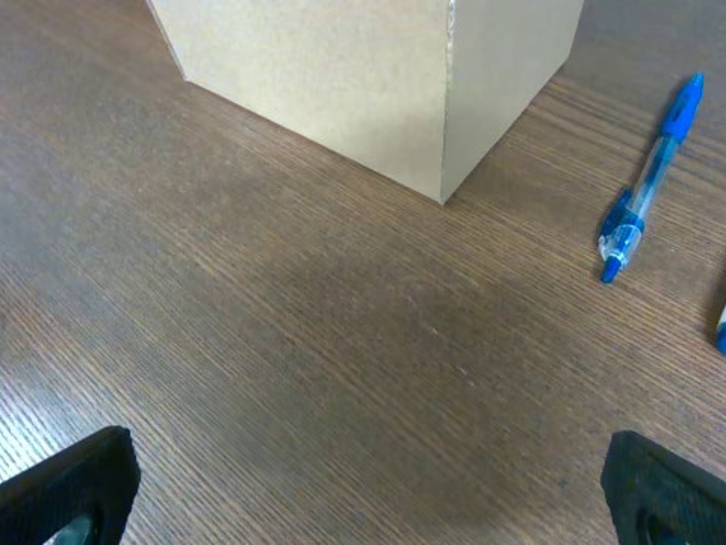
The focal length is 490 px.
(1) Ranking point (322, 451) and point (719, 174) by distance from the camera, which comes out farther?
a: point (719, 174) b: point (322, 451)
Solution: a: point (719, 174)
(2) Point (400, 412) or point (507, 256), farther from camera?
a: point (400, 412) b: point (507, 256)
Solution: b: point (507, 256)
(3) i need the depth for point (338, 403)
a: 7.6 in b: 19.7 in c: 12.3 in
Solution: a: 7.6 in
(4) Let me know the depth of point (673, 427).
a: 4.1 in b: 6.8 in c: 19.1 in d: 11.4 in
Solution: b: 6.8 in
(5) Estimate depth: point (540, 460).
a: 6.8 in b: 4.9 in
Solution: a: 6.8 in
